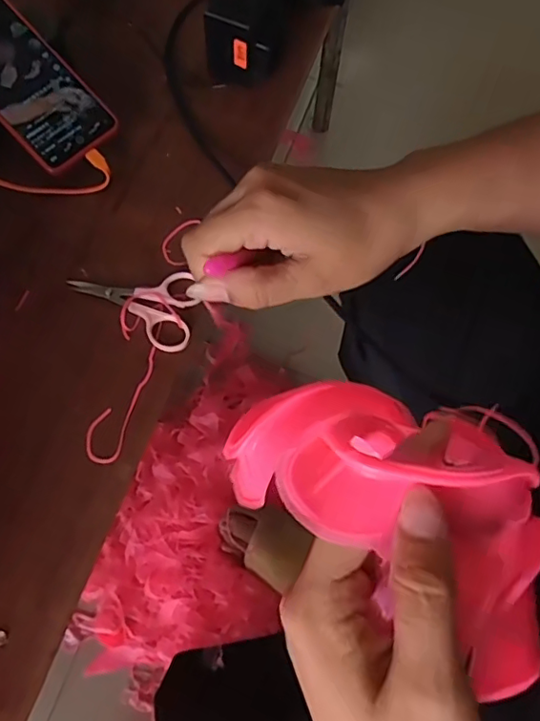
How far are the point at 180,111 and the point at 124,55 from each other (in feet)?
0.281

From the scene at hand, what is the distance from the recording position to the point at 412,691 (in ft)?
0.588

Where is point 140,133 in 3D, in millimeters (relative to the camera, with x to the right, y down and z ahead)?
(-118, -207, 496)

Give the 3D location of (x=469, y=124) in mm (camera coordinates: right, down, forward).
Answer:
(405, -479, 1125)

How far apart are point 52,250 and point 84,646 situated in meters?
0.578

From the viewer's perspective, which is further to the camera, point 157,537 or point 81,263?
point 157,537

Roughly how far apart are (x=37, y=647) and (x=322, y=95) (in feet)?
3.030

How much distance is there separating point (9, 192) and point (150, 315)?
0.564 ft

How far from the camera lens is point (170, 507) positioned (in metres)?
0.782

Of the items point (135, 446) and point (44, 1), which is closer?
point (135, 446)

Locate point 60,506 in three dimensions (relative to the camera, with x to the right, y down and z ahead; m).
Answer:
(-0.147, 0.102, 0.398)

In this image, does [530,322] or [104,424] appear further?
[530,322]

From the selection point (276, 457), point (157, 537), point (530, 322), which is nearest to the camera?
point (276, 457)

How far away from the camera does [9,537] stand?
15.31 inches

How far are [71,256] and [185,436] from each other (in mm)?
417

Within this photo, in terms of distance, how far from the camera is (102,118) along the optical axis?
18.61 inches

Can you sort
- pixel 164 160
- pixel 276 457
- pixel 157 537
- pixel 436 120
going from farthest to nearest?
pixel 436 120
pixel 157 537
pixel 164 160
pixel 276 457

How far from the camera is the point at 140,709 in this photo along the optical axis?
0.761 metres

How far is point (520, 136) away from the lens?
30.1 centimetres

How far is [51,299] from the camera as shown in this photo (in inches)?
17.50

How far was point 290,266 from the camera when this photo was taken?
276 millimetres

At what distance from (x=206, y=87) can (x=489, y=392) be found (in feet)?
1.342

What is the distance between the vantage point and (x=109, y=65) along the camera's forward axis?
0.511 metres
